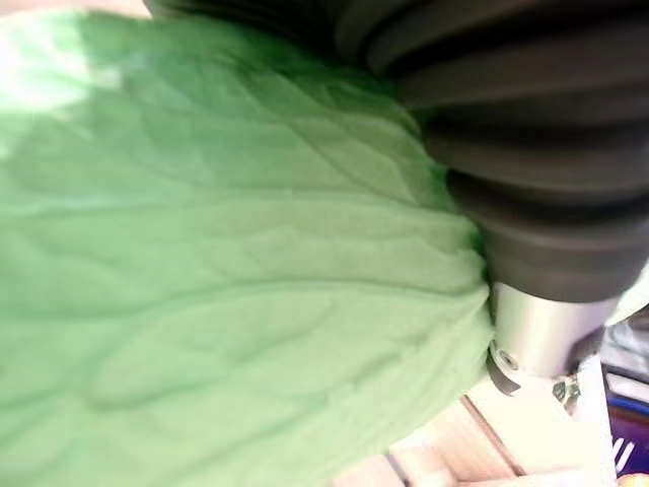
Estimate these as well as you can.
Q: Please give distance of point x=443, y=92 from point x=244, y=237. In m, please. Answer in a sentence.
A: The segment joining point x=443, y=92 and point x=244, y=237 has a length of 0.055 m.
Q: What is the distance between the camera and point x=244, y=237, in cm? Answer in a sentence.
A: The estimated depth of point x=244, y=237 from the camera is 7.6 cm.
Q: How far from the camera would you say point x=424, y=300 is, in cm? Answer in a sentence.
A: The distance between the lens and point x=424, y=300 is 9.5 cm.
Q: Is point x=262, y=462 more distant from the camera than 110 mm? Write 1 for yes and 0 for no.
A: 0
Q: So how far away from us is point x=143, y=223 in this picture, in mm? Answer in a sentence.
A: The camera sees point x=143, y=223 at a depth of 68 mm.
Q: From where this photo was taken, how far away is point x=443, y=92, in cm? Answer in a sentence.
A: The z-distance from the camera to point x=443, y=92 is 6.7 cm.
